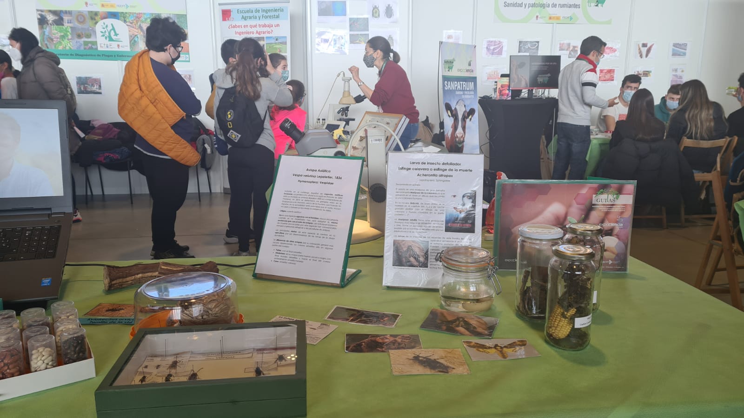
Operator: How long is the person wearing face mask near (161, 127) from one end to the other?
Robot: ~1.66 m
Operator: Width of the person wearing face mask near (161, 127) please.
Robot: ~0.40 m
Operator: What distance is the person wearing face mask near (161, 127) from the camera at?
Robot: ~4.65 m
